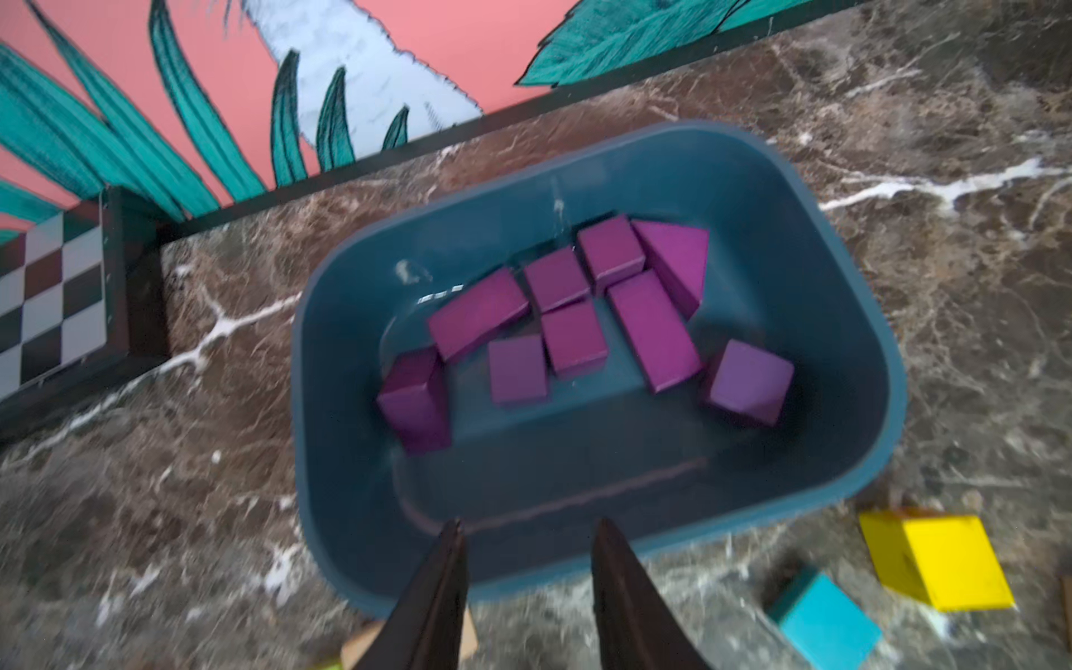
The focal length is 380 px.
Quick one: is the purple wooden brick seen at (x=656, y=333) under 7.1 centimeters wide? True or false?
True
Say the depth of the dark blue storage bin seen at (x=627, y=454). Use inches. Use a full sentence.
In this image, the depth of the dark blue storage bin seen at (x=627, y=454) is roughly 7.8 inches.
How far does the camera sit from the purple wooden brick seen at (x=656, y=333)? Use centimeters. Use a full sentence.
From where the picture was taken, the purple wooden brick seen at (x=656, y=333) is about 20.2 centimeters away.
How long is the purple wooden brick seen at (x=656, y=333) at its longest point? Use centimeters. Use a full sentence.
Tip to tip, the purple wooden brick seen at (x=656, y=333) measures about 5.9 centimeters.
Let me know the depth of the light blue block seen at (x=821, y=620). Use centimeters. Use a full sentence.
The camera sees the light blue block seen at (x=821, y=620) at a depth of 16.0 centimeters.
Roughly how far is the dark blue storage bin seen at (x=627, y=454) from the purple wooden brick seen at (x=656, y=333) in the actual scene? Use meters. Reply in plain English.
Straight-line distance, the dark blue storage bin seen at (x=627, y=454) to the purple wooden brick seen at (x=656, y=333): 0.062 meters.
